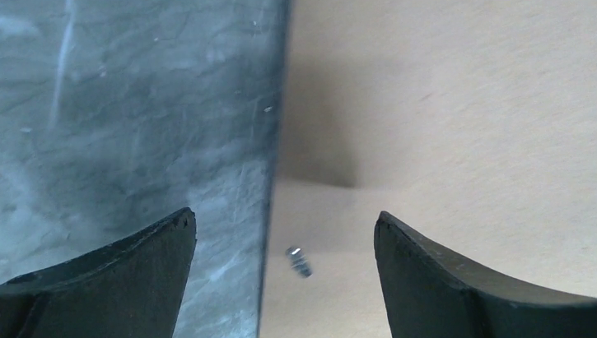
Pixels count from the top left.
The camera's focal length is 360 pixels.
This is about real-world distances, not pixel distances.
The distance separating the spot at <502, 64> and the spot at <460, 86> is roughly 0.8 inches.
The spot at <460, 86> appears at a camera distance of 6.2 inches.
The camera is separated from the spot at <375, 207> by 7.4 inches.
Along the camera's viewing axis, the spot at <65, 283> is 2.8 inches out.
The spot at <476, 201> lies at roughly 7.2 inches from the camera.
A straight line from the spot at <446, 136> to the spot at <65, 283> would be 6.2 inches long.
